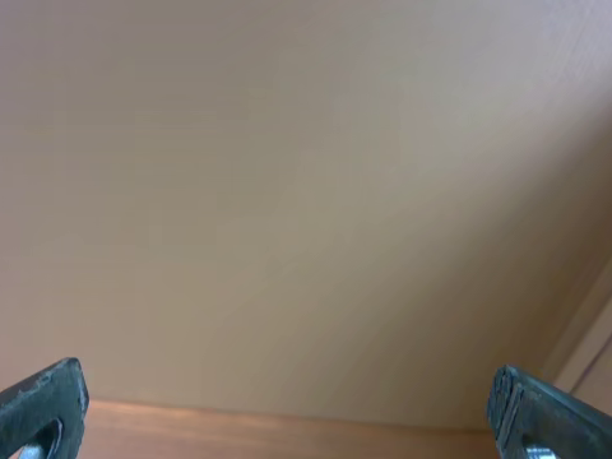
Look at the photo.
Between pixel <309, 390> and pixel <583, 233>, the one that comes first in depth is pixel <583, 233>.
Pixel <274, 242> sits 0.516 metres from the camera.
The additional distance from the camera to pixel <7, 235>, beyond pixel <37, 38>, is 0.089 metres.
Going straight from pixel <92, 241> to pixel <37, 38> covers 0.226 metres.
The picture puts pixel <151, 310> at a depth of 0.546 metres.
